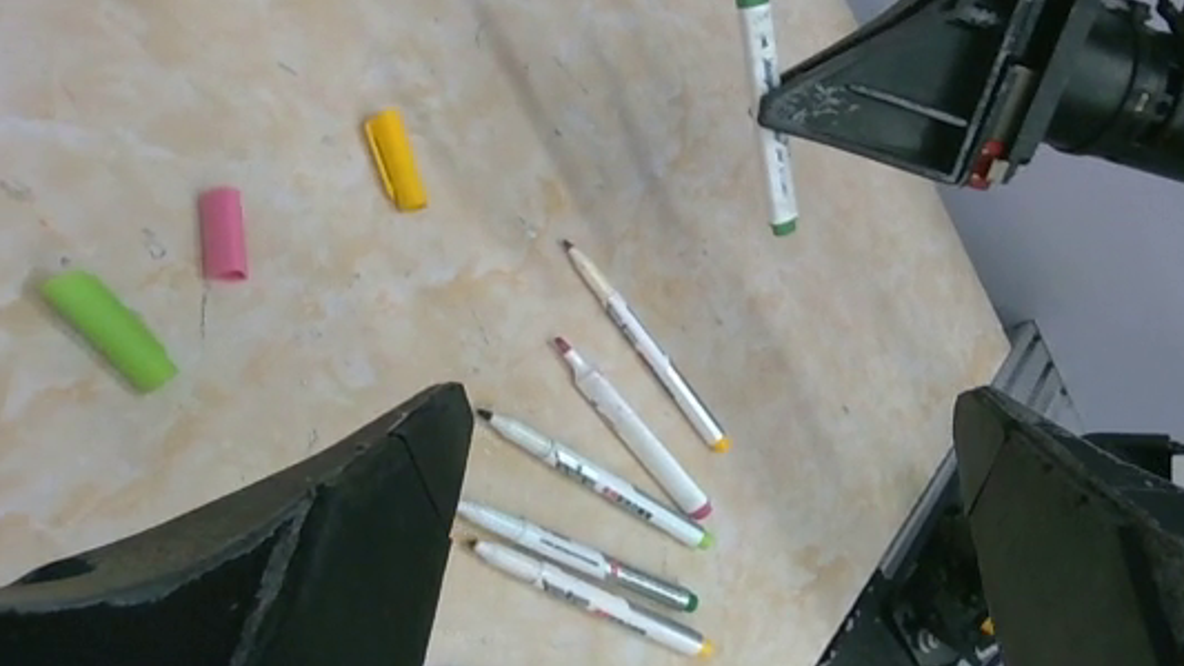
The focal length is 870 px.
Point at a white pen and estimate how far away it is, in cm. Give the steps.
Pixel: (596, 387)
Opposite edges: (555, 341), (706, 517)
Apparent size = √((706 - 555)² + (517 - 341)²) = 232 px
Physical size ≈ 11.2 cm
Distance from the camera = focal length × physical size / apparent size = 870 × 11.2 / 232 = 42.0 cm
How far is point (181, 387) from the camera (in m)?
0.272
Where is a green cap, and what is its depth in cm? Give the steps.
Pixel: (78, 296)
Opposite edges: (58, 276), (167, 380)
Apparent size = √((167 - 58)² + (380 - 276)²) = 151 px
Physical size ≈ 4.2 cm
Distance from the camera = focal length × physical size / apparent size = 870 × 4.2 / 151 = 24.2 cm
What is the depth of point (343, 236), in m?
0.330
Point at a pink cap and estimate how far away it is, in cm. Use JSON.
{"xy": [221, 207], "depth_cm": 29.0}
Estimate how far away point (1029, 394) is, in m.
0.771
